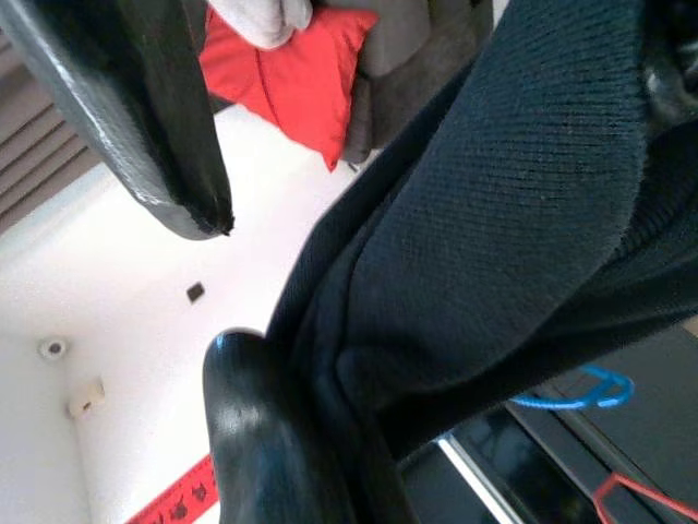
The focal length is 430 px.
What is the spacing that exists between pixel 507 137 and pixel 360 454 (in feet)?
0.183

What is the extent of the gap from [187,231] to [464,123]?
5.9 centimetres

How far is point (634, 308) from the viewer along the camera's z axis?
84mm

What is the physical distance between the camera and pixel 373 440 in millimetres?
76

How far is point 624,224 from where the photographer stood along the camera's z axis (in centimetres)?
6.3

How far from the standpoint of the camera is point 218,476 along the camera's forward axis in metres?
0.084

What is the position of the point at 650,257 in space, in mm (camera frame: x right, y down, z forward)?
(52, -2, 75)

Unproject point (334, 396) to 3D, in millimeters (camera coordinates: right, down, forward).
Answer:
(-3, 23, 79)

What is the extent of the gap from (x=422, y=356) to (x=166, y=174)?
0.054 metres

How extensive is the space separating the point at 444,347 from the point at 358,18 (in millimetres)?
904

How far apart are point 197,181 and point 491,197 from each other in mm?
50

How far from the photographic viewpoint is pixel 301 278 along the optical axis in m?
0.090

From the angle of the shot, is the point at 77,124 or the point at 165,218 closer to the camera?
the point at 77,124

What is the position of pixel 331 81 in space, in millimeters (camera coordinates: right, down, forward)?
(-40, -390, 900)

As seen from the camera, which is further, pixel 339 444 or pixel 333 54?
pixel 333 54

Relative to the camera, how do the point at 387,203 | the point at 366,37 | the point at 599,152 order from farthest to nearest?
the point at 366,37 → the point at 387,203 → the point at 599,152

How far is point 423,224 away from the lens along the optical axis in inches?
2.86

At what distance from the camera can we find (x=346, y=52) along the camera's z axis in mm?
859

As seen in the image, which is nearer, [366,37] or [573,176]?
[573,176]

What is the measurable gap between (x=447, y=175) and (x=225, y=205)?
1.93 inches

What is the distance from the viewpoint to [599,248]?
0.214ft

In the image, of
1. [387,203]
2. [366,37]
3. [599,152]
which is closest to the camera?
[599,152]

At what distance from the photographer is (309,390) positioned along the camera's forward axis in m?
0.082
